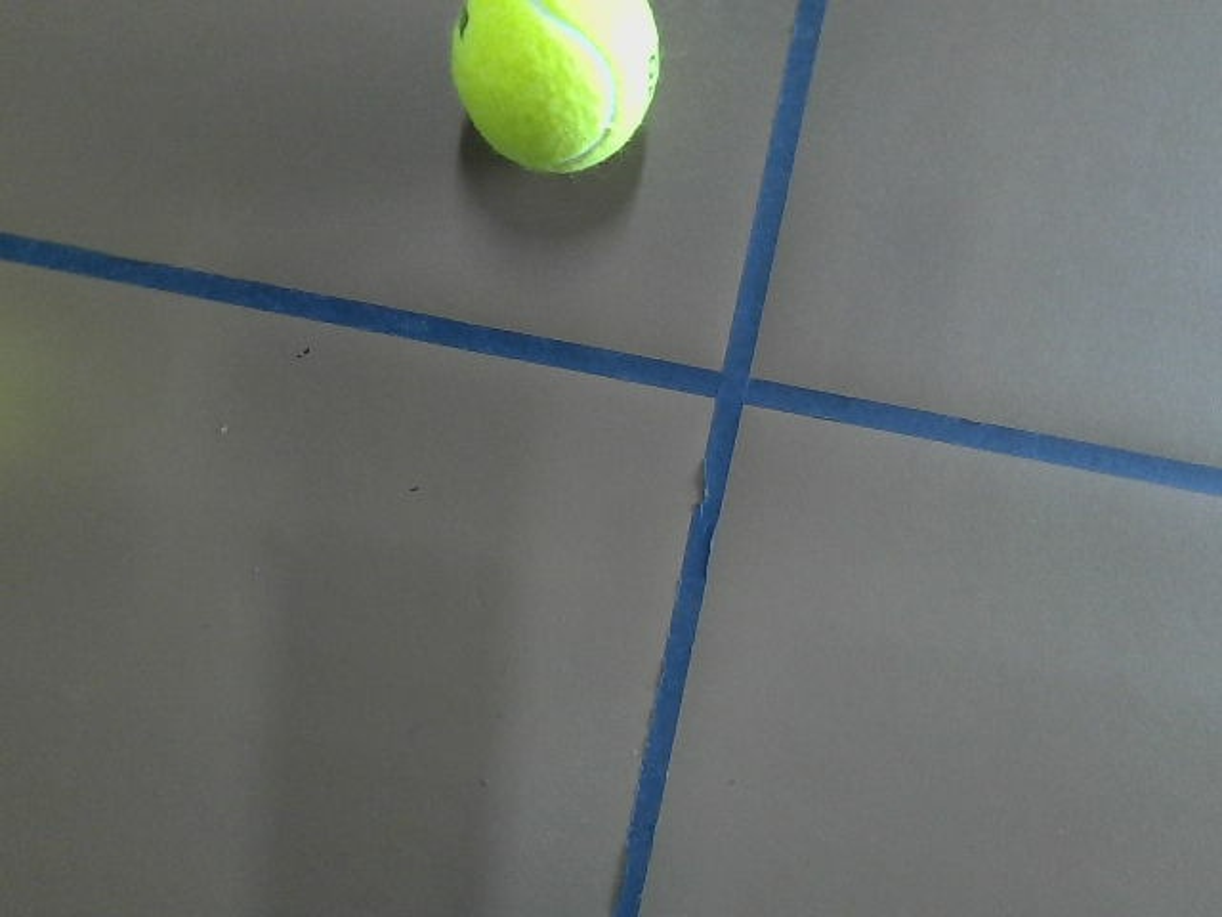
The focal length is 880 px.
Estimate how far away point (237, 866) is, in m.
0.343
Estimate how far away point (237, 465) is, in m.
0.334
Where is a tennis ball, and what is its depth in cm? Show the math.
Position in the image: (554, 75)
Edges: (457, 86), (653, 86)
Apparent span = 653 - 457 = 196 px
Actual span ~ 6.2 cm
Depth = focal length * actual span / apparent span = 880 * 6.2 / 196 = 27.8 cm
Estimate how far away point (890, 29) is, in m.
0.322
